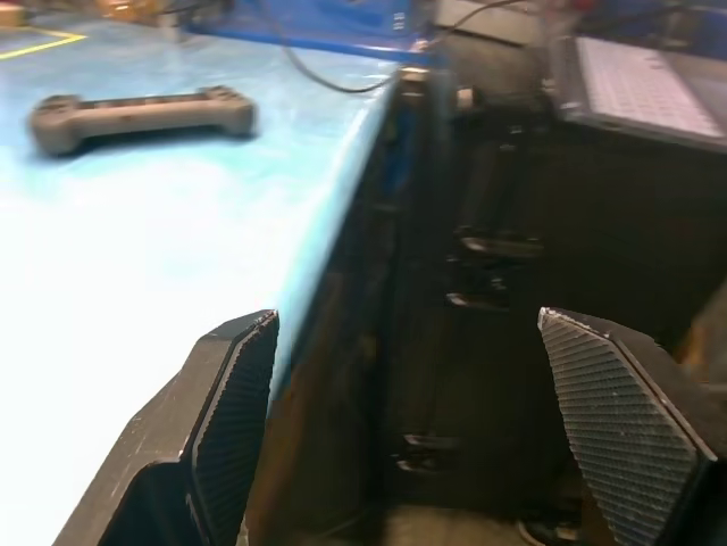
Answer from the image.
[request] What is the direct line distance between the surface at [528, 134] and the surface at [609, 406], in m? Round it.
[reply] 0.35 meters
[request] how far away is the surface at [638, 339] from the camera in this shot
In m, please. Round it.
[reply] 0.08 meters
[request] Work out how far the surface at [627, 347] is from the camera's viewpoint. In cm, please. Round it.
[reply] 8 centimeters
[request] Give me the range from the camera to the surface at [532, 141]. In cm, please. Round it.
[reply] 39 centimeters
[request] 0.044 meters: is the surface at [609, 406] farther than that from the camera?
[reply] yes
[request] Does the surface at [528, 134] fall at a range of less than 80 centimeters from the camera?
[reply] yes
